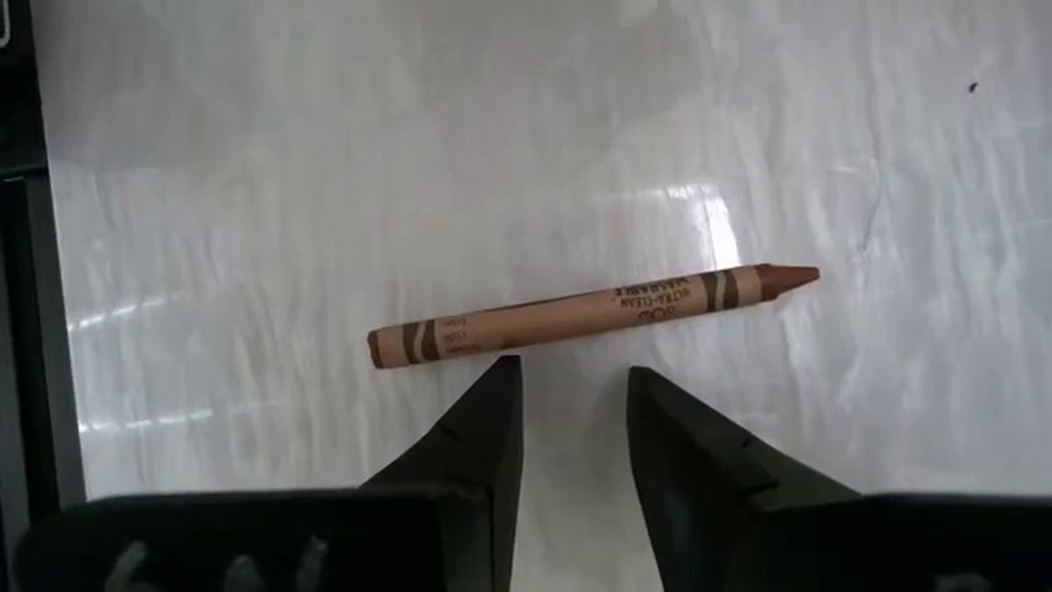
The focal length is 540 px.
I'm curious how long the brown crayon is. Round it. Around 9 centimeters
